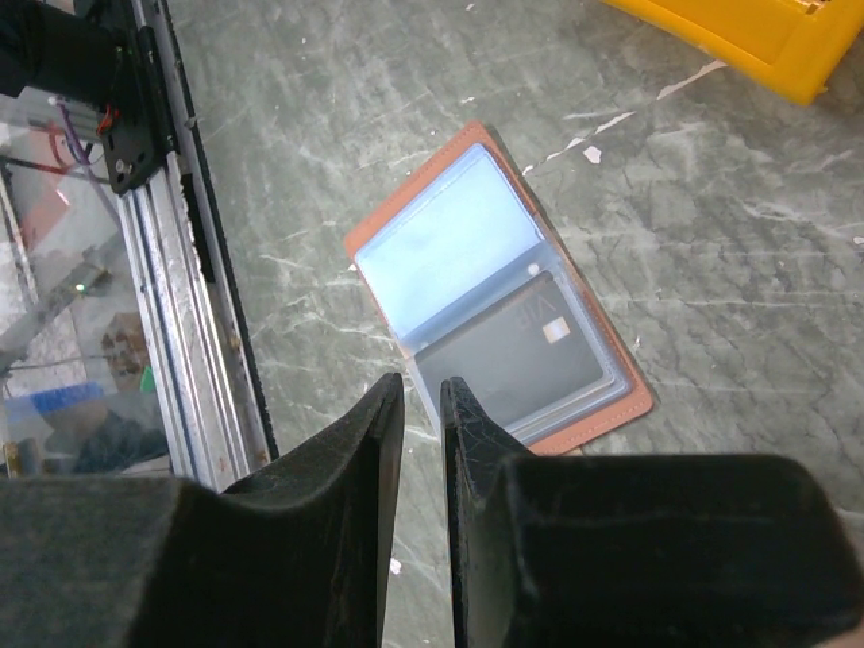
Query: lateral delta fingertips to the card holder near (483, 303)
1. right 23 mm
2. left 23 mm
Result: 1.
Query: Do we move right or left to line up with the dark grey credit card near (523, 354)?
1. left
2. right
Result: 2.
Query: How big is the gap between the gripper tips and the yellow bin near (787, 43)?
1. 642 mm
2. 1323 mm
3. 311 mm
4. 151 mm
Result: 4.
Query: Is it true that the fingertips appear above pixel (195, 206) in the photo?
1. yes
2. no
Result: 2.
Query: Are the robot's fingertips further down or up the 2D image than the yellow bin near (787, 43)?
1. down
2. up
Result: 1.
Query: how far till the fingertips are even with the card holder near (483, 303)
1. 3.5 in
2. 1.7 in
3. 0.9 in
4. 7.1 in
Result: 1.
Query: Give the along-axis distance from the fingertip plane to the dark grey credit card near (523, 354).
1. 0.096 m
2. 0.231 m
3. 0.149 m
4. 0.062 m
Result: 4.
